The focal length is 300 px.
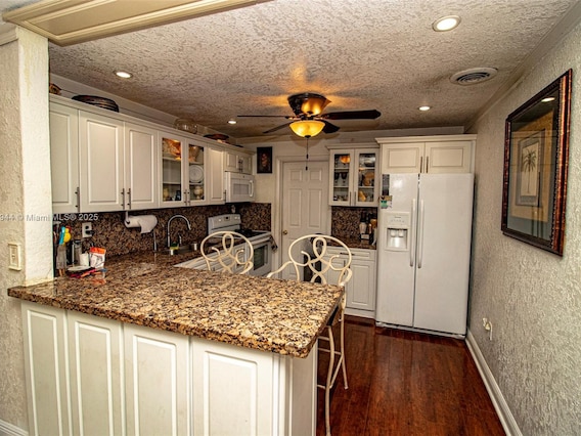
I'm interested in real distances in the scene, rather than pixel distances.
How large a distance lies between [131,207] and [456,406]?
2971 millimetres

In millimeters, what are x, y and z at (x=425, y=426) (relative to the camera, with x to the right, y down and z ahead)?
(882, 1365, 1936)

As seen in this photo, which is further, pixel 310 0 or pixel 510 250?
pixel 510 250

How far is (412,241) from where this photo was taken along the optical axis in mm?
3232

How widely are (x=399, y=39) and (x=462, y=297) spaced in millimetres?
2641

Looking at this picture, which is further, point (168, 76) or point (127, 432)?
point (168, 76)

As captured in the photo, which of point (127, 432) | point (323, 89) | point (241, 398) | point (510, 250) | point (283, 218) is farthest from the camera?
point (283, 218)

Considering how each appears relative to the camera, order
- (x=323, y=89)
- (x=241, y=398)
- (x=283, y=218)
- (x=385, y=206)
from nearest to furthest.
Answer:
1. (x=241, y=398)
2. (x=323, y=89)
3. (x=385, y=206)
4. (x=283, y=218)

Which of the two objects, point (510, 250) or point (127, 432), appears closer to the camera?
point (127, 432)

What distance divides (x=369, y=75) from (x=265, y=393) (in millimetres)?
2086

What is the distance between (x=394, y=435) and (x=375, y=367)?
0.75 metres

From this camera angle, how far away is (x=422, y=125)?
366cm

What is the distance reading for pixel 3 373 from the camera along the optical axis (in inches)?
69.8

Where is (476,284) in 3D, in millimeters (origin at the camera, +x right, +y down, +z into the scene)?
(1831, 650, 2905)

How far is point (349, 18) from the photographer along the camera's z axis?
145 cm

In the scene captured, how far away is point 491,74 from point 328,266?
1.76 meters

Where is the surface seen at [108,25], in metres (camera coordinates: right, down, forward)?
(-0.92, -0.98, 1.52)

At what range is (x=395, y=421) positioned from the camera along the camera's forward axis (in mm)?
1984

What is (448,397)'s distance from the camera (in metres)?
2.22

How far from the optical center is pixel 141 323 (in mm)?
1268

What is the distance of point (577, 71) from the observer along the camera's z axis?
132 cm

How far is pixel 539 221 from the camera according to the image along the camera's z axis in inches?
63.1

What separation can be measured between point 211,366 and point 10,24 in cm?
201
